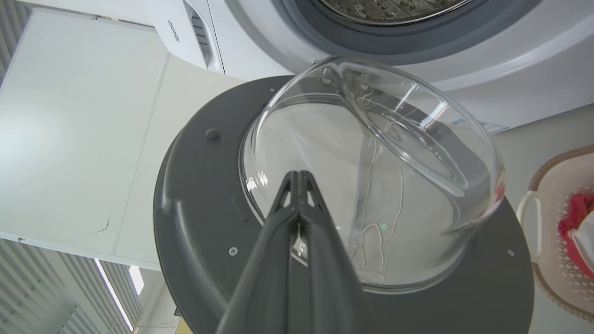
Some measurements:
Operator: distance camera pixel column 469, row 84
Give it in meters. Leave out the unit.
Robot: 0.410
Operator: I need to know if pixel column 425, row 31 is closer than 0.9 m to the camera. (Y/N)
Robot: Y
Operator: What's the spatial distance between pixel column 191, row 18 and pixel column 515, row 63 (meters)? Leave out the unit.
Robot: 0.524
